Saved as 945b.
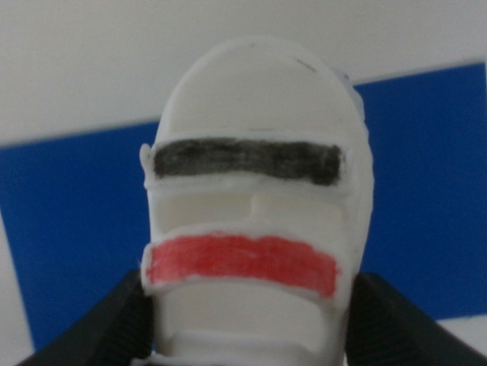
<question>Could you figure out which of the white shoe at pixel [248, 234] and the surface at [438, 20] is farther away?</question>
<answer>the surface at [438, 20]</answer>
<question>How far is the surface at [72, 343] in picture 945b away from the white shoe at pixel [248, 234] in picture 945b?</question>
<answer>3.9 centimeters</answer>
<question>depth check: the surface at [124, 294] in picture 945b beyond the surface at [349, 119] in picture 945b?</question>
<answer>nope</answer>
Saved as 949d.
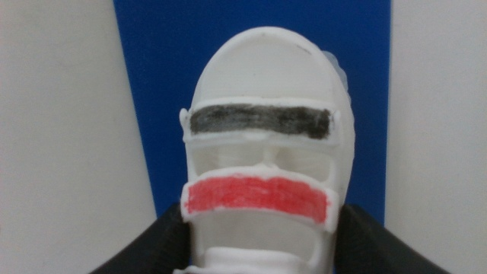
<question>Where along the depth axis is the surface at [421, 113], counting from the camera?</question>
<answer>14.1 centimeters</answer>
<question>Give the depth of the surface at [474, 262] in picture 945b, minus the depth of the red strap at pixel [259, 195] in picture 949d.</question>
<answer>9.7 centimeters</answer>
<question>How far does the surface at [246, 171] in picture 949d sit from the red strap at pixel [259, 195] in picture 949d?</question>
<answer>0.7 centimeters</answer>
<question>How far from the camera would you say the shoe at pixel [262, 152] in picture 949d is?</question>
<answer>9.2 centimeters</answer>
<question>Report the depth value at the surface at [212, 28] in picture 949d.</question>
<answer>12.7 centimeters</answer>
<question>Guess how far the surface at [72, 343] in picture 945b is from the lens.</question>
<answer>7.8 centimeters</answer>
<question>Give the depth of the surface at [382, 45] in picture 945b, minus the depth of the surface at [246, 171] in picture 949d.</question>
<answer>8.4 centimeters</answer>
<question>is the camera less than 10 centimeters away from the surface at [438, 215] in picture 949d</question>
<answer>nope</answer>
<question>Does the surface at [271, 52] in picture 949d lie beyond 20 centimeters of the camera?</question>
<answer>nope</answer>
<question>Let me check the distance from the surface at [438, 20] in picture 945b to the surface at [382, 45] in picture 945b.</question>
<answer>2.2 centimeters</answer>
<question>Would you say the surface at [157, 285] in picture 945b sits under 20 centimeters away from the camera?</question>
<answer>yep</answer>
